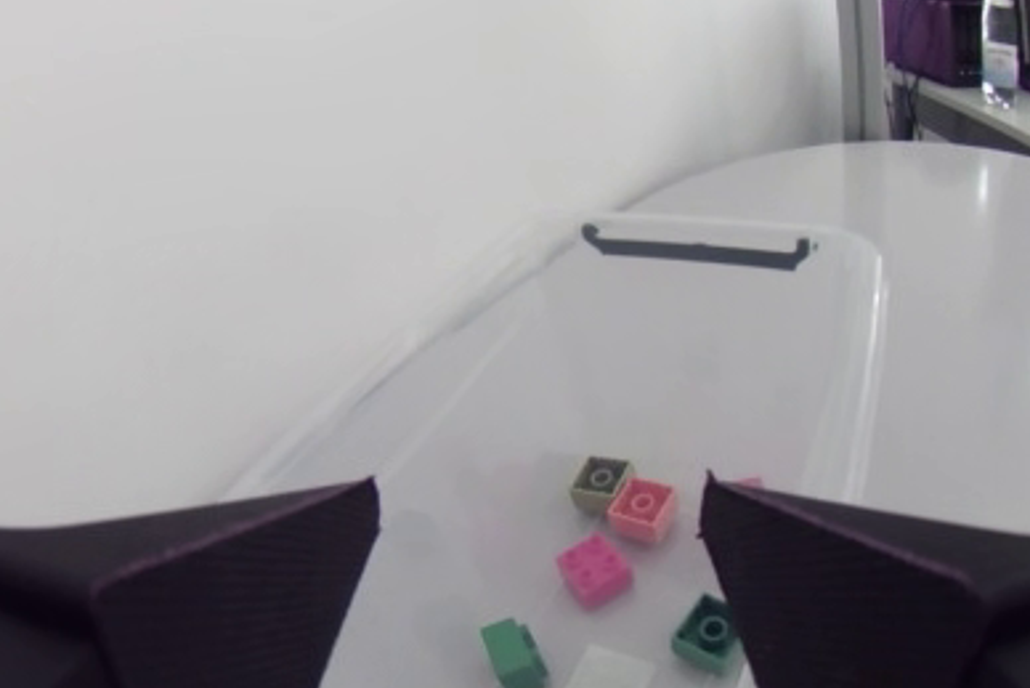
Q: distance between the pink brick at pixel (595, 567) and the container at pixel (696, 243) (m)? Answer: 0.182
